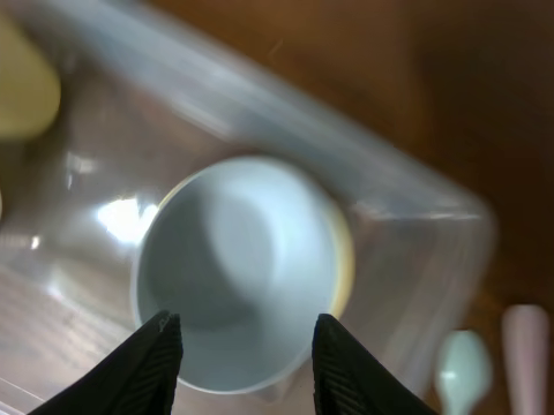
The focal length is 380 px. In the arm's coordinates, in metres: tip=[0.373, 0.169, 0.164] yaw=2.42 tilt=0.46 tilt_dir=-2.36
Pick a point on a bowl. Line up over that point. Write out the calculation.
Bowl: at (244, 264)
Going straight down, the gripper lands at: (235, 263)
Error right in the image: about 0.006 m
Error up in the image: about 0.000 m
Image right, in the arm's axes = (cos(yaw), sin(yaw)) = (cos(2.42), sin(2.42)) = (-0.751, 0.661)
Image up, in the arm's axes = (-sin(yaw), cos(yaw)) = (-0.661, -0.751)
Move = error right * image right + error up * image up = 0.006 * (-0.751, 0.661) + 0.000 * (-0.661, -0.751) = (-0.005, 0.004) m
New position = tip + move = (0.373, 0.169) + (-0.005, 0.004) = (0.368, 0.173) m
Length of the move = sqrt((-0.005)^2 + 0.004^2) = 0.006 m
Lined up to begin with (within 0.02 m)? 0.006 < 0.02, so yes
